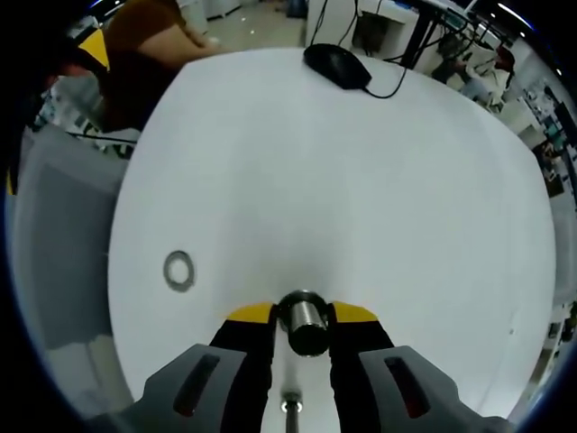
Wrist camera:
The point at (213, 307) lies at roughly 13 cm from the camera.
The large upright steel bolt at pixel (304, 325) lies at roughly 8 cm from the camera.
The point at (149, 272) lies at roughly 14 cm from the camera.
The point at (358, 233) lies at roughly 15 cm from the camera.
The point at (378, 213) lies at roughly 16 cm from the camera.
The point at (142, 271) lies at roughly 14 cm from the camera.
